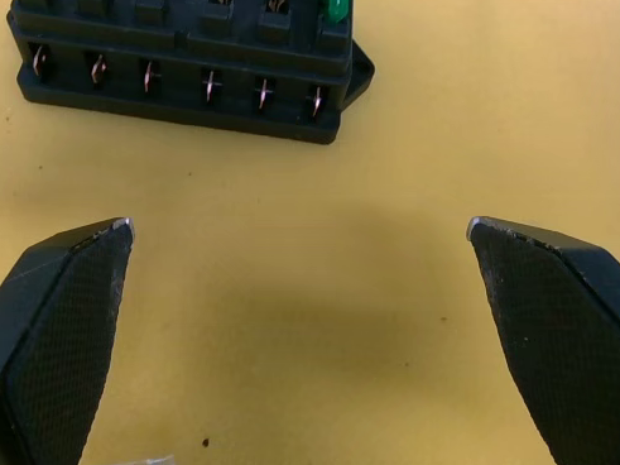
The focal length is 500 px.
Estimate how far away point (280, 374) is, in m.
0.113
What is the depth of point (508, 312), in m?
0.089
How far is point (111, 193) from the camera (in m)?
0.133
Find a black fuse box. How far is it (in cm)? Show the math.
Position in the image: (158, 28)
Opposite edges: (12, 3), (364, 54)
Apparent span = √((364 - 12)² + (54 - 3)²) = 356 px
Actual span ≈ 9.8 cm
Distance from the camera = focal length × actual span / apparent span = 500 × 9.8 / 356 = 13.8 cm
